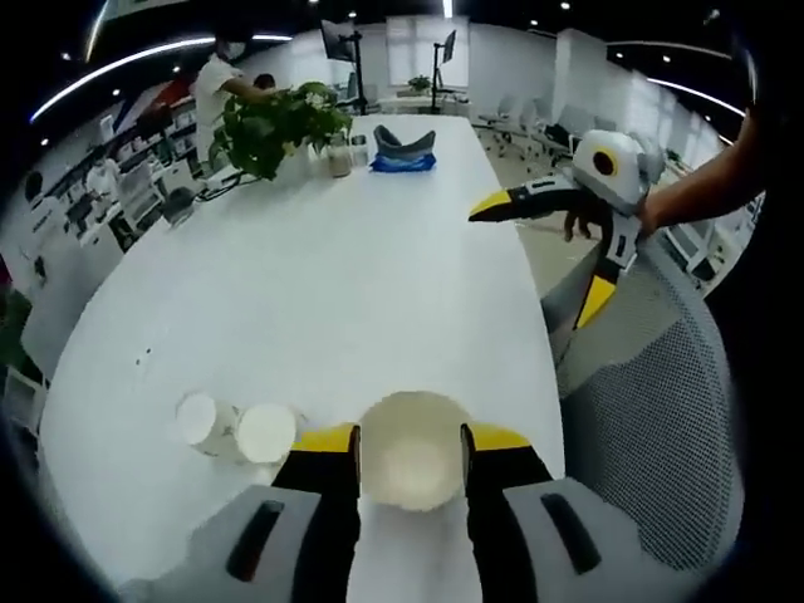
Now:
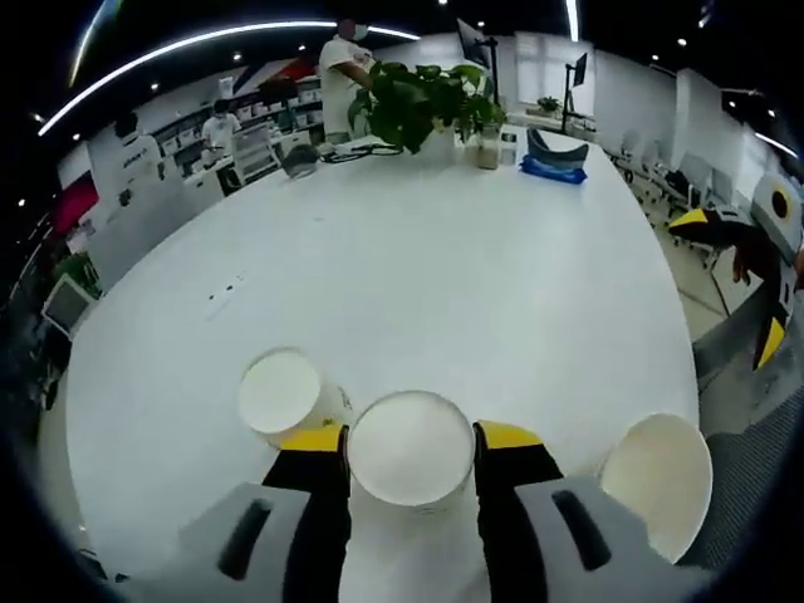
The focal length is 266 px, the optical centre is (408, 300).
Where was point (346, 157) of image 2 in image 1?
[217, 192]
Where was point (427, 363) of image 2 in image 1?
[292, 371]
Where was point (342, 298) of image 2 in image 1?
[228, 336]
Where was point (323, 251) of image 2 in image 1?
[208, 299]
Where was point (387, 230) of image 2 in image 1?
[252, 266]
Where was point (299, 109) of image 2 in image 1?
[176, 136]
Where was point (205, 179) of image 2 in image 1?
[100, 233]
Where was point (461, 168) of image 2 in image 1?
[318, 181]
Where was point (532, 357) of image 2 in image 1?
[368, 347]
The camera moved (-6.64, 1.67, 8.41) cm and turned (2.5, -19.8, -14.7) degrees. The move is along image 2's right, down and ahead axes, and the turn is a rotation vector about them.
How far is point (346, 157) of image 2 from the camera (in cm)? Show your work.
Same point in image 1: (217, 192)
Lens distortion: too large to triangulate
Estimated depth ≈ 79.7 cm
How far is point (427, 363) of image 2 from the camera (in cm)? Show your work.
Same point in image 1: (292, 371)
Lens distortion: too large to triangulate
Estimated depth ≈ 22.1 cm
